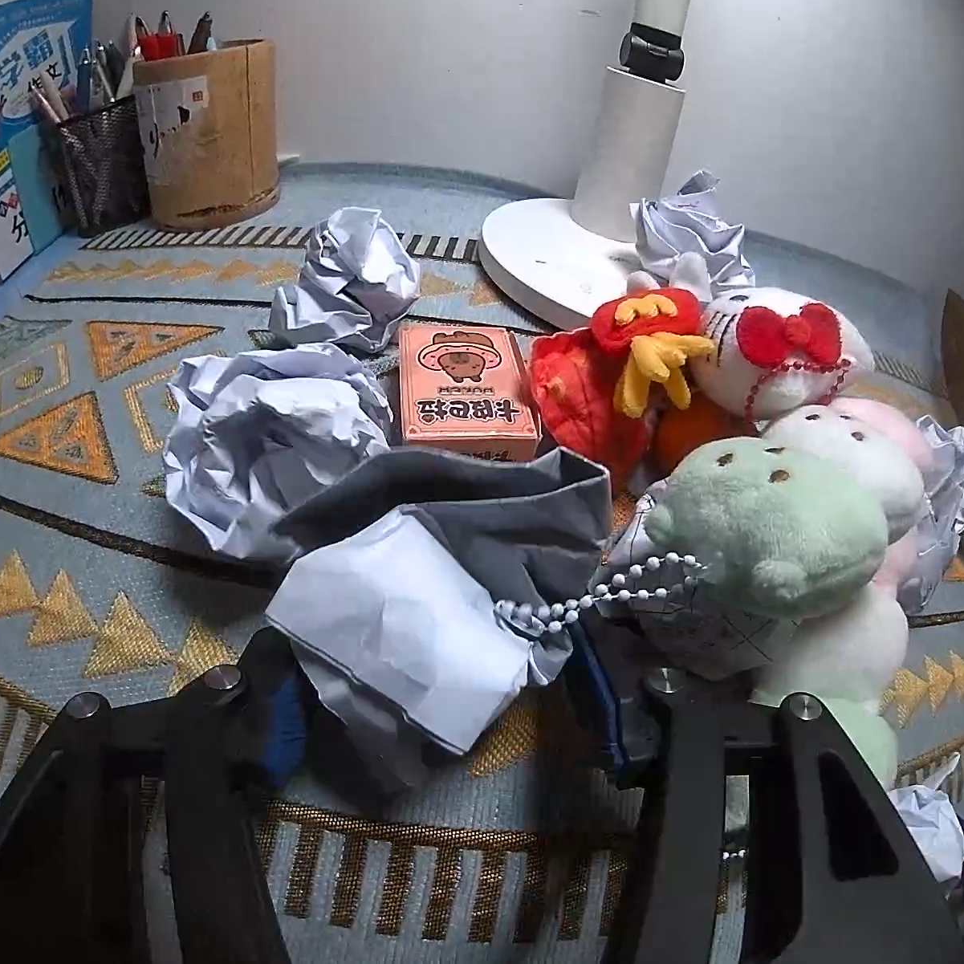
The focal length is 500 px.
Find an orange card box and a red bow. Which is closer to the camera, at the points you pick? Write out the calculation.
Orange card box: at (468, 395), depth ≈ 15.2 cm
Red bow: at (778, 351), depth ≈ 9.8 cm
Compare the depths: 9.8 < 15.2
Closer: red bow
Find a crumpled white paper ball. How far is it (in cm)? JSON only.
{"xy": [416, 628], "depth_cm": 7.7}
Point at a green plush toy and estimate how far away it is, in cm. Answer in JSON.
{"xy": [769, 531], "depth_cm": 6.8}
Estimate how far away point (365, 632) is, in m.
0.077
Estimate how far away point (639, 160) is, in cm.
21.5
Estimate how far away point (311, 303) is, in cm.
17.4
